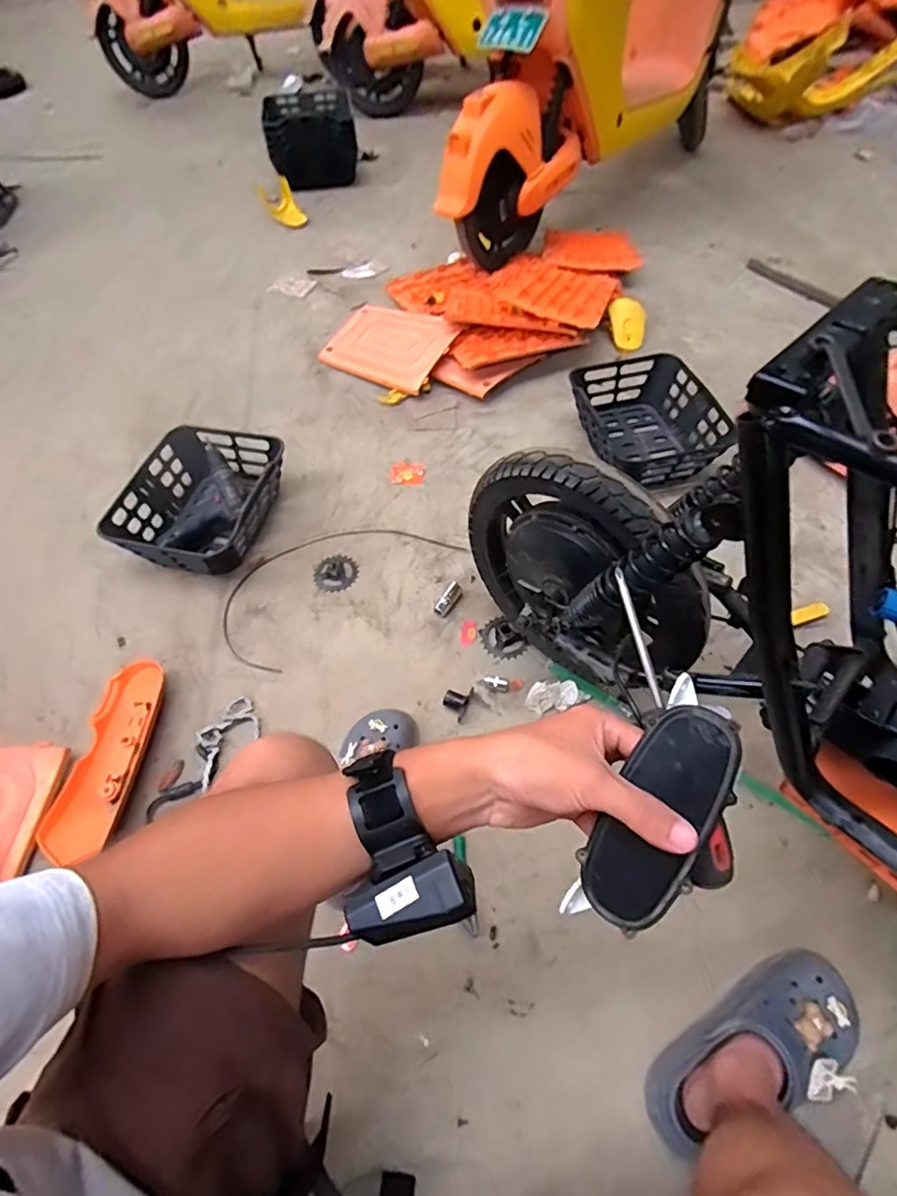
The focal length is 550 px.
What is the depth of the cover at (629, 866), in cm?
30.9
